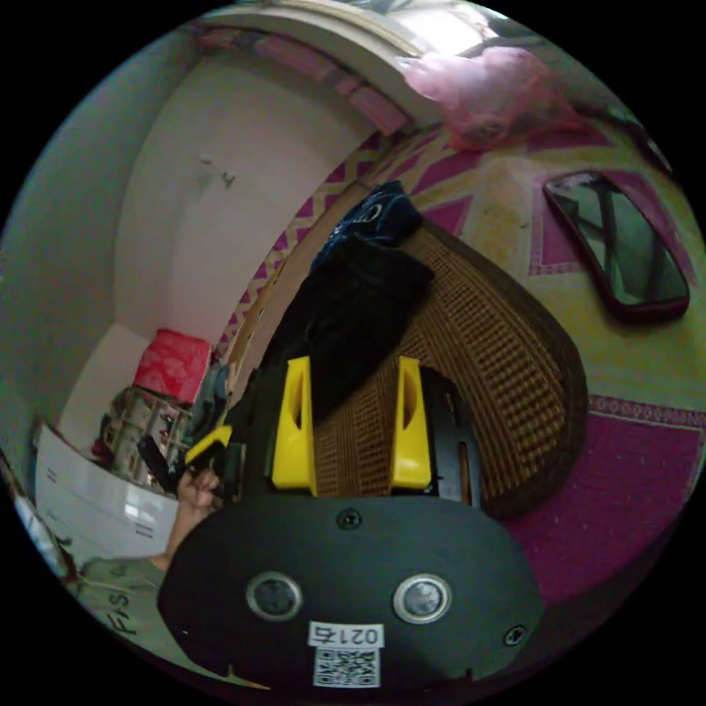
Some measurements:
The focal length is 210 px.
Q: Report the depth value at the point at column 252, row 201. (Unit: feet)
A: 6.4
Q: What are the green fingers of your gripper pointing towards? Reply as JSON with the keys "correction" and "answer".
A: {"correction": "The gripper fingers are yellow, not green.", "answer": "They point towards the woven mat and the dark clothing lying on it."}
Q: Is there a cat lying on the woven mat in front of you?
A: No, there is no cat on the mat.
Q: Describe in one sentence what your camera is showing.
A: A fisheye view of a room shows a black gripper with yellow fingers over a woven brown mat with dark clothing on it, beside a patterned floor covering with a dark-rimmed, glossy rectangular object and a pink plastic bag, while a person holds another device at the left.
